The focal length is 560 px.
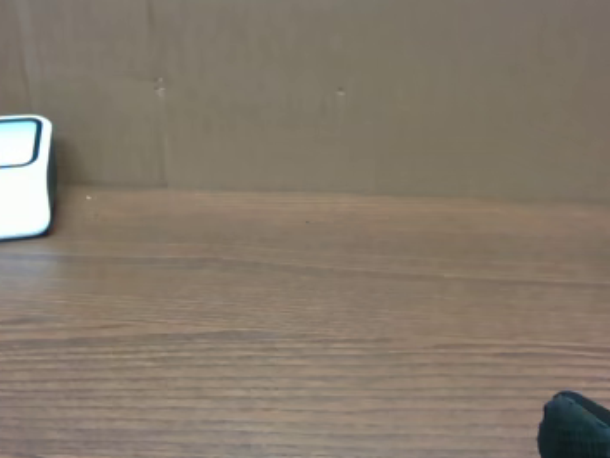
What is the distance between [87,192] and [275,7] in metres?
0.290

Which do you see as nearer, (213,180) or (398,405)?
(398,405)

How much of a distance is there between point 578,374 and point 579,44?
13.01 inches

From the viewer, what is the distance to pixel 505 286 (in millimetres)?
476

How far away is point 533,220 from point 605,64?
166 millimetres

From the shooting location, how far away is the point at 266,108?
23.28 inches

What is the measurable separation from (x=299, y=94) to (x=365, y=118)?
7.4 cm

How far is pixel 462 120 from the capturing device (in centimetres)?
58.8

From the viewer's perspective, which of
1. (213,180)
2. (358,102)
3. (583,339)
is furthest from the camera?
(213,180)

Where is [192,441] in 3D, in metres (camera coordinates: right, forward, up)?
(-0.064, 0.320, -0.121)

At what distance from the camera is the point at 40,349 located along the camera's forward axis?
0.382 metres

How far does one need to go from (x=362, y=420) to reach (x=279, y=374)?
0.064 meters

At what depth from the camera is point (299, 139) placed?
0.605 meters

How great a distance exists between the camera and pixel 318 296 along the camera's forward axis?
45.3 cm

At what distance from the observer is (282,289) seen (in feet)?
1.513

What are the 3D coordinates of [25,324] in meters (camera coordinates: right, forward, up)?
(-0.208, 0.407, -0.071)

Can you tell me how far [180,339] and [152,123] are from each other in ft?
0.965

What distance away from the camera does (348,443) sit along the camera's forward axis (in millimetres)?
325

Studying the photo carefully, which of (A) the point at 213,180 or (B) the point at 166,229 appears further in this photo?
(A) the point at 213,180

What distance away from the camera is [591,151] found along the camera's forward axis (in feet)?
1.962

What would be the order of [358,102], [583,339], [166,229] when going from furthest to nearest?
[358,102]
[166,229]
[583,339]

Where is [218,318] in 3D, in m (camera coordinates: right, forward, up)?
(-0.065, 0.422, -0.067)

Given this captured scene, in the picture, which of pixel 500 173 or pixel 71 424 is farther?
pixel 500 173
